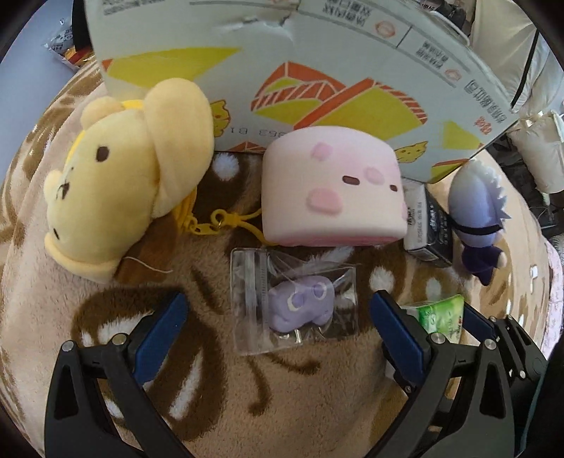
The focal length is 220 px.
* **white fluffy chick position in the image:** white fluffy chick not found
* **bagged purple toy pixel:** column 300, row 304
